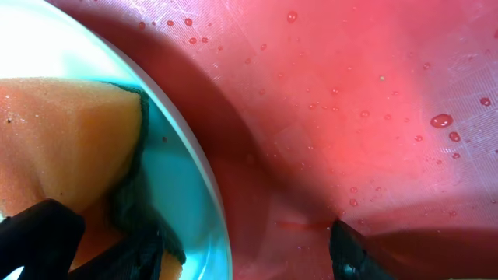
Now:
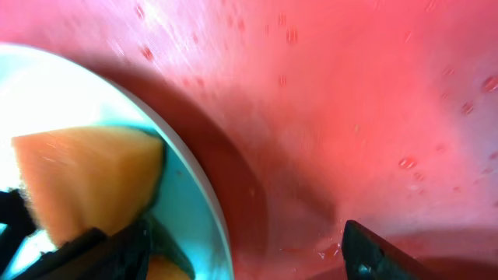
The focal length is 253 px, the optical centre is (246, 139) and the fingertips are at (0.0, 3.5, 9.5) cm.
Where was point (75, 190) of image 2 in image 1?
[27, 153]
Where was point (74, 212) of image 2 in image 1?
[30, 183]
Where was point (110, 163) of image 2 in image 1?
[67, 119]
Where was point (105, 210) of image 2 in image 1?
[65, 178]
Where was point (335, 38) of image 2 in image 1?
out of view
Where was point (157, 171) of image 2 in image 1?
[135, 133]
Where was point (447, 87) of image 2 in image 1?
out of view
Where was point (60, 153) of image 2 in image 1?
[5, 106]
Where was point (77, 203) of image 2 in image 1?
[32, 170]
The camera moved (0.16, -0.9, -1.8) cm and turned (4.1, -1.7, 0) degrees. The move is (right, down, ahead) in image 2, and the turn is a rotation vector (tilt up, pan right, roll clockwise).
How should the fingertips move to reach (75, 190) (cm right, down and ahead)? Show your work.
In image 1: (27, 153)
Lens distortion: small
With the camera's turn undone = (27, 153) rotated by (-4.1, 1.7, 0) degrees = (38, 171)
Shift in x = 38 - 75 = -37 px
Pixels from centre = 38 - 246 = -208 px
Depth = (focal length · move right - pixels from centre · move ahead) / shift = (253 · 0.16 - (-208) · (-1.8)) / (-37) = (40.48 - 374.4) / (-37) = -333.92 / (-37) = 9.0 cm
Right of the camera = (x - centre x) · depth / focal length = (75 - 246) · 9.0 / 253 = -6.1 cm
Down from the camera = (y - centre y) · depth / focal length = (190 - 139) · 9.0 / 253 = 1.8 cm
Offset = (right, down, depth) - fingertips = (-6.1, 1.8, 9.0) - (0.0, 3.5, 9.5) = (-6.1, -1.7, -0.5) cm
Between the fingers? no
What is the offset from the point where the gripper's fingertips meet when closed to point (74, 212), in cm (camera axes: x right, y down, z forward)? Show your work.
In image 1: (30, 183)
Lens distortion: small
With the camera's turn undone = (30, 183) rotated by (-4.1, 1.7, 0) degrees = (40, 201)
Shift in x = 40 - 74 = -34 px
Pixels from centre = 40 - 246 = -206 px
Depth = (focal length · move right - pixels from centre · move ahead) / shift = (253 · 0.16 - (-206) · (-1.8)) / (-34) = (40.48 - 370.8) / (-34) = -330.32 / (-34) = 9.7 cm
Right of the camera = (x - centre x) · depth / focal length = (74 - 246) · 9.7 / 253 = -6.6 cm
Down from the camera = (y - centre y) · depth / focal length = (212 - 139) · 9.7 / 253 = 2.8 cm
Offset = (right, down, depth) - fingertips = (-6.6, 2.8, 9.7) - (0.0, 3.5, 9.5) = (-6.6, -0.7, 0.2) cm
Between the fingers? no
